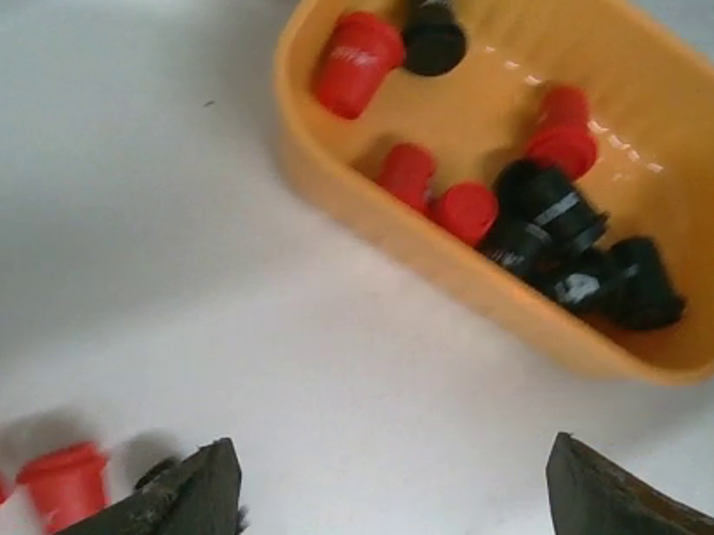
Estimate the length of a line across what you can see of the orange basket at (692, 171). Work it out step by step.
Physical size: about 16.4 cm
Opposite edges: (446, 289), (631, 5)
Size in pixels = sqrt((631 - 446)^2 + (289 - 5)^2) = 339 px
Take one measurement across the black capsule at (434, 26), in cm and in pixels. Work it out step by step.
Physical size: about 2.6 cm
Opposite edges: (405, 26), (459, 26)
Size in pixels = 459 - 405 = 54 px
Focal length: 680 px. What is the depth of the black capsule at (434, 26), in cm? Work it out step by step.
Depth = focal length * physical size / size in pixels = 680 * 2.6 / 54 = 32.7 cm
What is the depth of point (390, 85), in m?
0.35
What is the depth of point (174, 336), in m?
0.31
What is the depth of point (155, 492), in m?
0.11
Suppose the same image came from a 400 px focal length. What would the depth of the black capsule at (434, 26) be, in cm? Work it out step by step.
Depth = focal length * physical size / size in pixels = 400 * 2.6 / 54 = 19.3 cm
